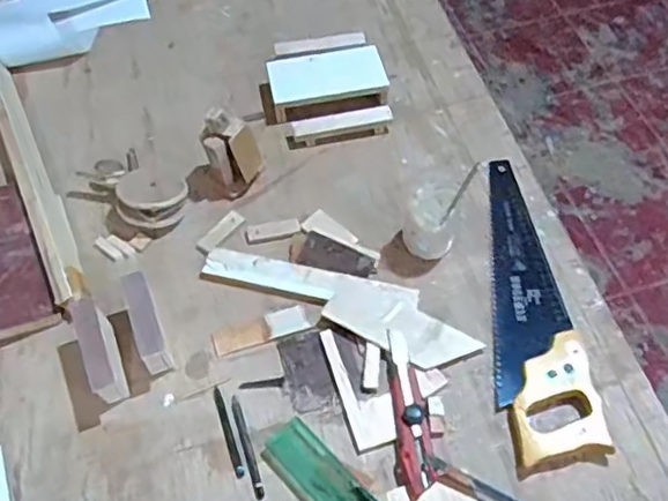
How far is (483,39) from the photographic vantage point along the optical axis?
6.634 feet

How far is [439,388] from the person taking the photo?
0.730 m

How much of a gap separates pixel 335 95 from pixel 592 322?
0.479 metres

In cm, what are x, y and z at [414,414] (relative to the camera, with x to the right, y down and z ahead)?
(8.4, 17.2, 70.1)

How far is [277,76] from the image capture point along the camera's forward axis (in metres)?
0.991

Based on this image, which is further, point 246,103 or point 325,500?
point 246,103

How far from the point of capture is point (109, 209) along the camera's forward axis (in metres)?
0.894

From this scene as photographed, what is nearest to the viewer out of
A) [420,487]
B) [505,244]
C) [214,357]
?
[420,487]

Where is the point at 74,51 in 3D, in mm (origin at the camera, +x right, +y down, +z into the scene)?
(-414, -318, 1073)

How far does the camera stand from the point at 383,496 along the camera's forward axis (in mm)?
667

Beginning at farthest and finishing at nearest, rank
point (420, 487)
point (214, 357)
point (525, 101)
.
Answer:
point (525, 101) → point (214, 357) → point (420, 487)

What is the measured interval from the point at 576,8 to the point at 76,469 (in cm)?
200.8

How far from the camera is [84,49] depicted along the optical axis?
3.549 feet

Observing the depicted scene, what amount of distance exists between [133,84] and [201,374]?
50.2cm

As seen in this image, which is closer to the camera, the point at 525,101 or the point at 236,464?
the point at 236,464

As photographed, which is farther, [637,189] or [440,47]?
[637,189]

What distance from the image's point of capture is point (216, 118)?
2.760 feet

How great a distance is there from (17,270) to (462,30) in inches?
64.34

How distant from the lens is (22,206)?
85.8cm

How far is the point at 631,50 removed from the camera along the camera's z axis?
1967 mm

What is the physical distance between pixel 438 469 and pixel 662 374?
2.977 feet

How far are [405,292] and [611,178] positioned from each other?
3.620 ft

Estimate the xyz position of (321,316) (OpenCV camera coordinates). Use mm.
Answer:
(-14, 77, 782)
